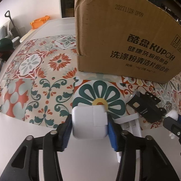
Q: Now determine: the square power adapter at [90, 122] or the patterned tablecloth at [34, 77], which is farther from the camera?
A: the patterned tablecloth
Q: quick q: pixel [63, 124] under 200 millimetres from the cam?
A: yes
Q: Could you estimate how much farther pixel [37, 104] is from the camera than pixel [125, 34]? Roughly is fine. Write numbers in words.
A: forty-eight millimetres
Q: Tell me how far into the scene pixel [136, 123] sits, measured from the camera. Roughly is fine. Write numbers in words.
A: one hundred fifteen millimetres
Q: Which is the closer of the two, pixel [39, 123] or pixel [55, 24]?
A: pixel [39, 123]
